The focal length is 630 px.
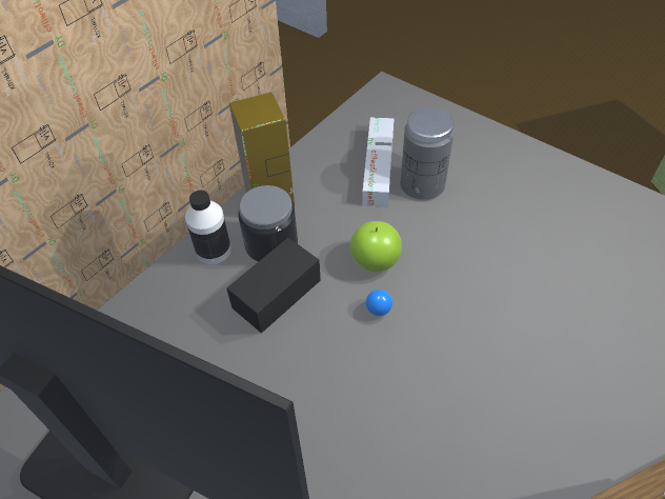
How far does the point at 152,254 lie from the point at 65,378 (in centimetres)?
92.9

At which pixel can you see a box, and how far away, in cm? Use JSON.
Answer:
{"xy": [262, 142], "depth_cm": 95.8}

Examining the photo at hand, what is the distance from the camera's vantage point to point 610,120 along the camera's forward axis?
85.54 inches

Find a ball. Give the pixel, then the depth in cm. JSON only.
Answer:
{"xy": [379, 302], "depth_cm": 92.6}

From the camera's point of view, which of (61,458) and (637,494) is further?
(61,458)

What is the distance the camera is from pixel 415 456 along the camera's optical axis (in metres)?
0.822

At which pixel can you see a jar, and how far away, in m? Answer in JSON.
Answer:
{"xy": [426, 153], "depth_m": 1.006}

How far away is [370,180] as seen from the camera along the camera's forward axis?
1.077 meters

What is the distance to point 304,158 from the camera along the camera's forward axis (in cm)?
116.9

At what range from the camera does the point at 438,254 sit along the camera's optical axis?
3.360ft

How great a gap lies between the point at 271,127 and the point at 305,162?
8.81 inches

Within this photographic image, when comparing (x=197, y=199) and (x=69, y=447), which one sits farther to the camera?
(x=197, y=199)

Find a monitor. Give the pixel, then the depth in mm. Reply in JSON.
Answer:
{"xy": [84, 381], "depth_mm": 566}

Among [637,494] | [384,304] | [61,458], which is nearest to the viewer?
[637,494]

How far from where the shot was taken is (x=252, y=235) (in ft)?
3.165

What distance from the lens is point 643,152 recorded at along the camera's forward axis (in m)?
2.075

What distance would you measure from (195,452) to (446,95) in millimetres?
1939

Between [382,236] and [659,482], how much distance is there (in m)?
0.463

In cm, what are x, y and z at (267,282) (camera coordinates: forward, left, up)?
(92.9, 9.5, -4.9)

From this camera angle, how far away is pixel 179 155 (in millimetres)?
1404

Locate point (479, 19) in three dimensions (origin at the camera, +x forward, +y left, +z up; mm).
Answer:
(2568, -587, 922)
